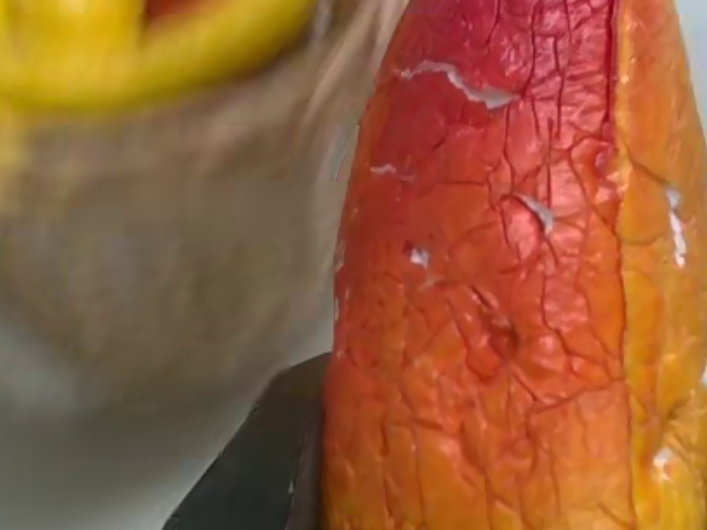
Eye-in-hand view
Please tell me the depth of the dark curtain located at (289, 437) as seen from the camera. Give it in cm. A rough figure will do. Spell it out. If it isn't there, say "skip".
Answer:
skip
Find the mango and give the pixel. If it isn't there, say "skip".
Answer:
(516, 390)
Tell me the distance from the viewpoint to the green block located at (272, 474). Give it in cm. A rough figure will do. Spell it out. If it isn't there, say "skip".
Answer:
skip
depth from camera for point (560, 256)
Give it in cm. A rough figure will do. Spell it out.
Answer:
Six centimetres.
